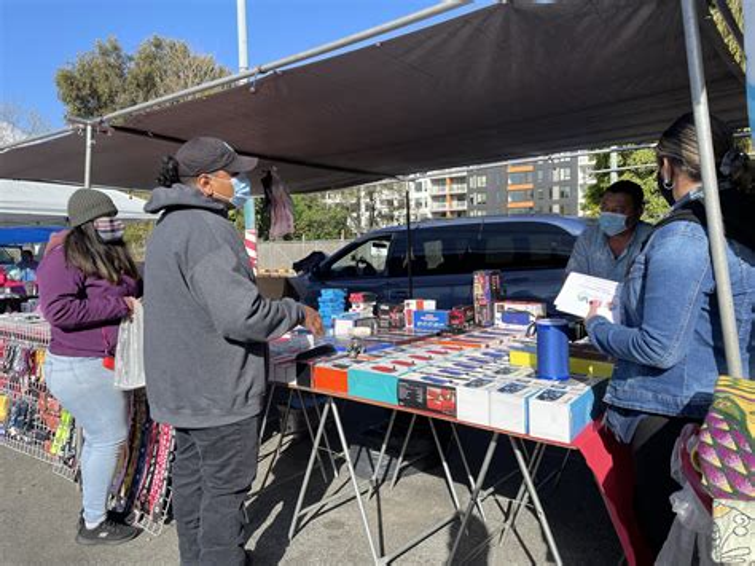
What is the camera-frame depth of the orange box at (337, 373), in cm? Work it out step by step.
Edges: (311, 387), (373, 357)
True size across the line of sight ≈ 31.0 cm
Apparent size = √((373 - 311)² + (387 - 357)²) = 69 px
Focal length ≈ 570 px
Distance = focal length · true size / apparent size = 570 · 31.0 / 69 = 256.1 cm
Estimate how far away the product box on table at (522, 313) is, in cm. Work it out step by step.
Edges: (493, 313), (546, 315)
True size across the line of sight ≈ 32.3 cm
Apparent size = √((546 - 493)² + (315 - 313)²) = 53 px
Distance = focal length · true size / apparent size = 570 · 32.3 / 53 = 347.4 cm
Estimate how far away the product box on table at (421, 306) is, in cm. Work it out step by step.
Edges: (403, 308), (436, 308)
True size across the line of sight ≈ 21.2 cm
Apparent size = 436 - 403 = 33 px
Distance = focal length · true size / apparent size = 570 · 21.2 / 33 = 366.2 cm
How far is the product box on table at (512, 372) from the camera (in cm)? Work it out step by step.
Edges: (485, 375), (533, 369)
True size across the line of sight ≈ 20.2 cm
Apparent size = √((533 - 485)² + (375 - 369)²) = 48 px
Distance = focal length · true size / apparent size = 570 · 20.2 / 48 = 239.9 cm
